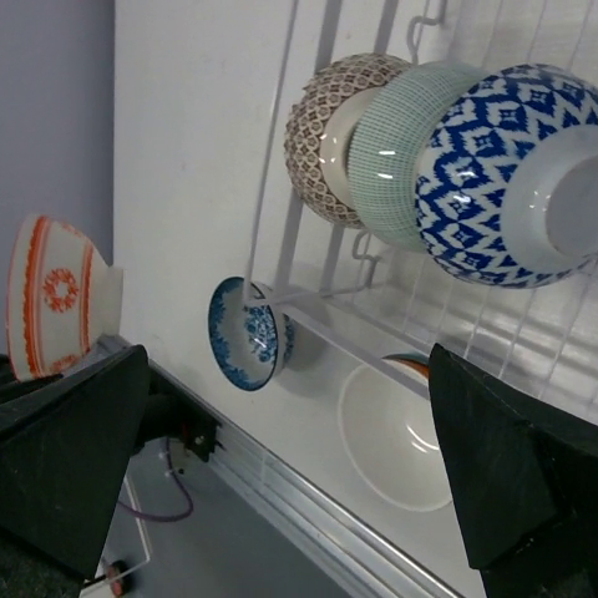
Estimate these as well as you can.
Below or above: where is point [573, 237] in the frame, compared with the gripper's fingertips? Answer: above
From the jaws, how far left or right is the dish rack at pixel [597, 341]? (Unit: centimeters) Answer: right by 19.6 cm
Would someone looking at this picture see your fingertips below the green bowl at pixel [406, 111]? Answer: yes
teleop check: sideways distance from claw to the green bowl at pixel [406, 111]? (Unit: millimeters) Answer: right by 57 mm
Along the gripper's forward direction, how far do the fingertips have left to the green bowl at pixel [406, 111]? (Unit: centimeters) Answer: 15.2 cm
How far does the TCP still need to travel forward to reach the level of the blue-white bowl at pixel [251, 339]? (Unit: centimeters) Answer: 23.9 cm
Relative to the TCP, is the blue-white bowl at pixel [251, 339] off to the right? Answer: no
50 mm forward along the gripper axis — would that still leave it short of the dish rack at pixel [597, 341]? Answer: yes
